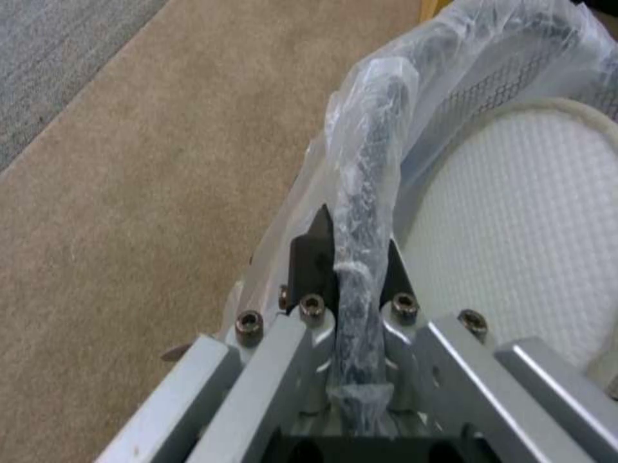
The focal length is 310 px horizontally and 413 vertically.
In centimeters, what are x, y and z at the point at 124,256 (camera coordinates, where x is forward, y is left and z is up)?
(38.9, 22.8, -2.2)

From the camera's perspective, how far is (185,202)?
43.7 cm

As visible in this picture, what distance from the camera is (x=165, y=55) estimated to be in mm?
575

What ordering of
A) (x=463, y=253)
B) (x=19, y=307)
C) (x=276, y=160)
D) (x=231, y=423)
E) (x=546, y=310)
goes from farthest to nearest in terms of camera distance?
(x=276, y=160)
(x=19, y=307)
(x=463, y=253)
(x=546, y=310)
(x=231, y=423)

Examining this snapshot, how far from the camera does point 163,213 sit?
1.393 ft

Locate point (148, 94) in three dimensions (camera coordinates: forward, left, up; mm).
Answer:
(523, 266, 176)

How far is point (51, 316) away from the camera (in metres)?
0.345

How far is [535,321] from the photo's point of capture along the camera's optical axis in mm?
133

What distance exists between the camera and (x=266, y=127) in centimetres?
52.8

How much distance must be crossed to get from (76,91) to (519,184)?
0.617 meters

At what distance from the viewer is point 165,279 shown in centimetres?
38.5

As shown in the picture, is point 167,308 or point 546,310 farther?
point 167,308

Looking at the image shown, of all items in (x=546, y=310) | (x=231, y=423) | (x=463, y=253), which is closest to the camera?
(x=231, y=423)

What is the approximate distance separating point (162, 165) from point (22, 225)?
173 mm

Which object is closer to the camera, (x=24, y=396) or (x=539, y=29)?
(x=539, y=29)

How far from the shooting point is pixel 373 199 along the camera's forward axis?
10.7 cm

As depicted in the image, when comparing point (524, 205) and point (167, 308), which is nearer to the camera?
point (524, 205)

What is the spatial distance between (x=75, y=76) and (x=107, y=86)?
2.28 inches

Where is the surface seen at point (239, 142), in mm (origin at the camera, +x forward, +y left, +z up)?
(504, 108, 110)

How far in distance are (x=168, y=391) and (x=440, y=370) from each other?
65 millimetres

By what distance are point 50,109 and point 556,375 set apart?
2.089ft

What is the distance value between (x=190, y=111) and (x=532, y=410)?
54.6 centimetres

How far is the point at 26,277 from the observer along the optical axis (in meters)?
0.360
